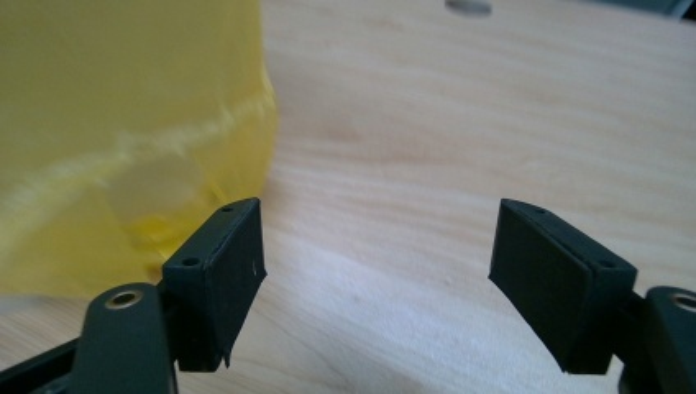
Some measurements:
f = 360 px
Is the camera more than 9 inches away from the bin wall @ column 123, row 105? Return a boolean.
false
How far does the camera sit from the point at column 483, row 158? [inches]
8.3 inches
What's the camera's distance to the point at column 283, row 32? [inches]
11.9 inches
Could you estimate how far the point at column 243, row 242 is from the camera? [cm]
8.5 centimetres
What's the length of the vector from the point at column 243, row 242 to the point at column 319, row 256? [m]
0.078 metres
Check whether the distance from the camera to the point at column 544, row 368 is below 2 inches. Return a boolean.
false
